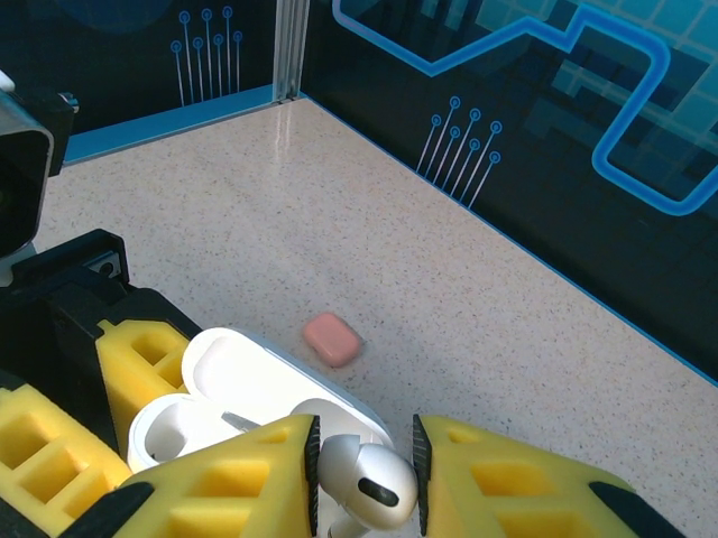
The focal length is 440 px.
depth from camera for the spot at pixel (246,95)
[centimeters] The spot at pixel (246,95) sits about 79.7 cm away.
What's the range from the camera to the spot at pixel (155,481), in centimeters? 6.3 cm, roughly.
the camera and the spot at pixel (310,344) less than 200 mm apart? no
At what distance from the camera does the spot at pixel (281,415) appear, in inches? Estimated at 4.3 in.
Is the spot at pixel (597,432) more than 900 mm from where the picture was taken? no
